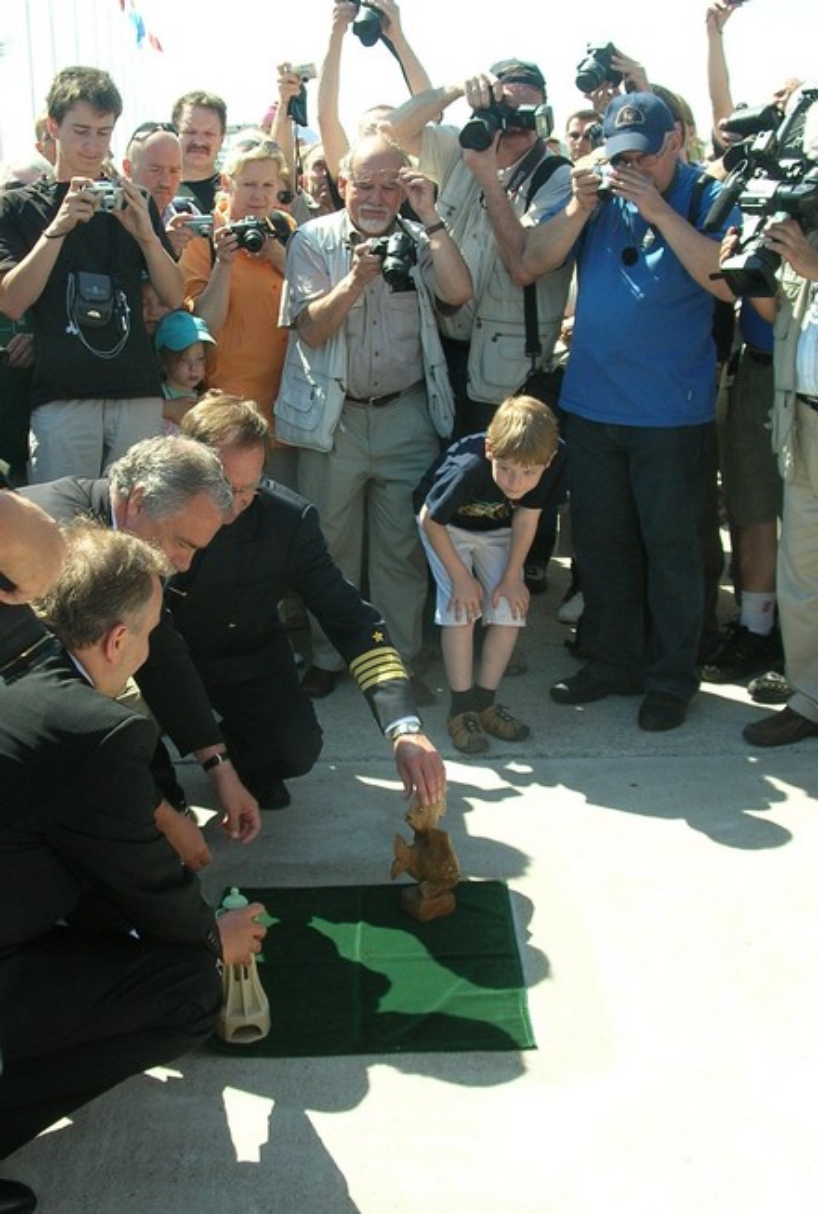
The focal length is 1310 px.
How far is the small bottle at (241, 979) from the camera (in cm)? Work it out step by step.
Edge pixels: (237, 888), (239, 1045)
True size ≈ 33.5 cm
Apparent size = √((239 − 237)² + (1045 − 888)²) = 157 px
Depth = focal length × true size ÷ apparent size = 1310 × 33.5 ÷ 157 = 279.5 cm
